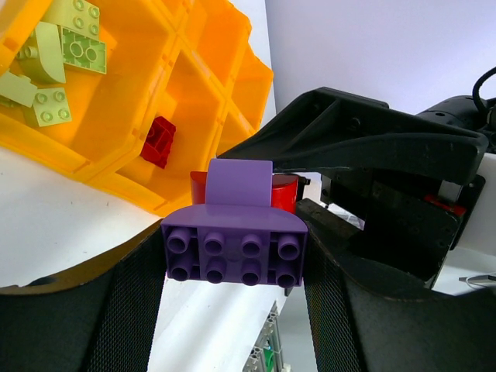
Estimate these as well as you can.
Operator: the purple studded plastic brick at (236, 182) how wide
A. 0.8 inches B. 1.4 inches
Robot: A
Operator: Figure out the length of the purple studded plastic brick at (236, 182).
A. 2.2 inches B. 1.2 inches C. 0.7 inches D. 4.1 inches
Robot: B
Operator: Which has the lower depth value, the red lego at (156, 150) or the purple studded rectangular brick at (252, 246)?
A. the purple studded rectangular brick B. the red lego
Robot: A
